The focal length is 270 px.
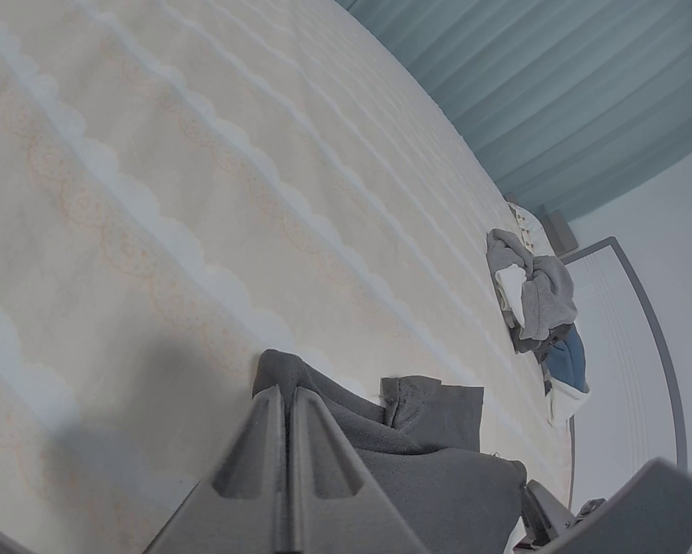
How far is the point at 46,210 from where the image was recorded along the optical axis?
59 millimetres

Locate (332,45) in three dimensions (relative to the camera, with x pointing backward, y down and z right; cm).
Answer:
(-36.6, -39.5, -0.4)

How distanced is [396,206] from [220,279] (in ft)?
0.646

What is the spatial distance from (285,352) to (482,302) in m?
0.318

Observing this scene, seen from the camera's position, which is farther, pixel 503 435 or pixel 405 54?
pixel 405 54

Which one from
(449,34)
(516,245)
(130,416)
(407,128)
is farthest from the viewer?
(449,34)

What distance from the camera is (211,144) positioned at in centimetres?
12.6

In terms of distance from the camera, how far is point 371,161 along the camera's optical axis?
259 millimetres

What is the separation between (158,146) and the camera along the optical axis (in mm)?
102

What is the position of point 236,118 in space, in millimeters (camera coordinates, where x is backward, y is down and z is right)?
(-147, -104, -68)

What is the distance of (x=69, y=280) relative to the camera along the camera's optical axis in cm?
6.2

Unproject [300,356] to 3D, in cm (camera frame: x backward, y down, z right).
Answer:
(-12.5, 3.8, -2.1)

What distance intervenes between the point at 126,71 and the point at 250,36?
0.170 m

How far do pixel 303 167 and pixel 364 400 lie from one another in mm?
153

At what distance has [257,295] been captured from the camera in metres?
0.120

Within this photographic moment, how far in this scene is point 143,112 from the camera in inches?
3.92

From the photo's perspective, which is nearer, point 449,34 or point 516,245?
point 516,245

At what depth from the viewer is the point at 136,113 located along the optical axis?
0.096 meters

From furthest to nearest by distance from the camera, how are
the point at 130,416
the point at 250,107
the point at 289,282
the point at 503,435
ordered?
1. the point at 503,435
2. the point at 250,107
3. the point at 289,282
4. the point at 130,416

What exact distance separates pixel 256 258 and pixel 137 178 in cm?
6.9

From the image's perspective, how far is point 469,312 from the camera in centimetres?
30.6

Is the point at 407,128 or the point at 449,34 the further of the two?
the point at 449,34

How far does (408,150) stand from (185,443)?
0.407 metres
